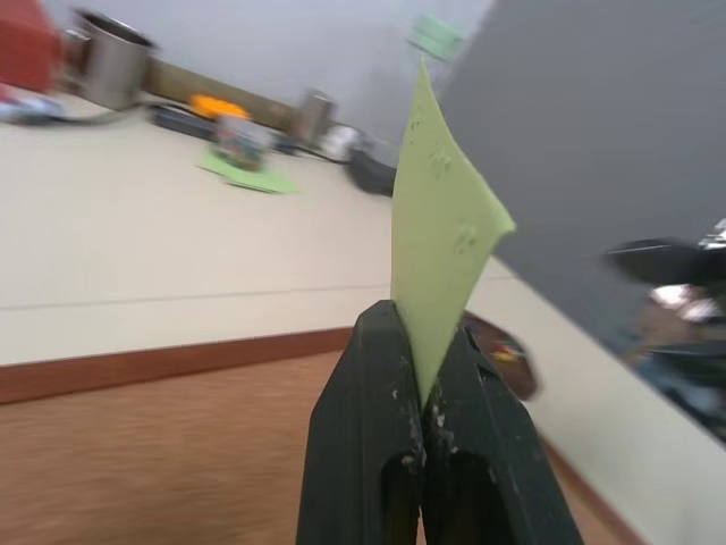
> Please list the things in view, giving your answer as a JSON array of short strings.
["dark gripper jaws", "piece of light green paper or cloth", "white surface", "brown surface", "metal mug-like container", "red object", "orange object", "small jar-like object", "green sheets", "grey wall"]
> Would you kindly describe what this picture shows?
A dark two-jawed gripper holds a thin, pointed piece of light green material above a brown surface, with a white surface holding assorted blurry items behind it.
> How far does the spot @ (499, 354) lie from the point of view of this shot?
0.407 m
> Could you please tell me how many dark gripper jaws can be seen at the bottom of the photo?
Two gripper jaws
